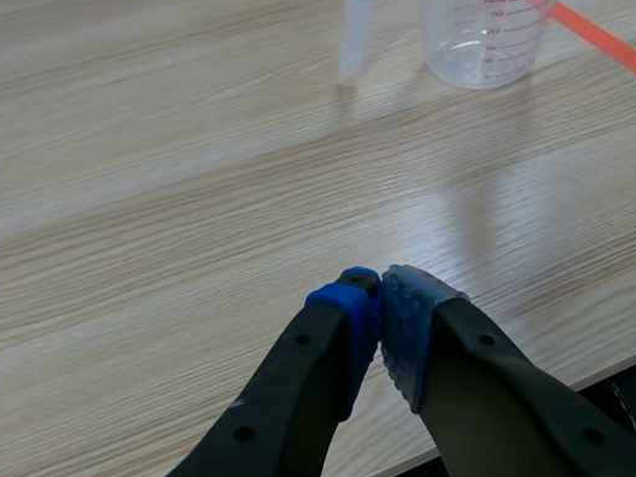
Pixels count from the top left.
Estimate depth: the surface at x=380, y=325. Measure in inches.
4.4 inches

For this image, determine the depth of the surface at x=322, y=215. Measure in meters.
0.270 meters

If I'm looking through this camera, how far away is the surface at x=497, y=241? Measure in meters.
0.244 meters

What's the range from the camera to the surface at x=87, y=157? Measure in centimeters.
33.2 centimeters

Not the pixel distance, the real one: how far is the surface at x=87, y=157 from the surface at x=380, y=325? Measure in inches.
11.2 inches

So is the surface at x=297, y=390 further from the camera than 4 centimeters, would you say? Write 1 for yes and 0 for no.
1

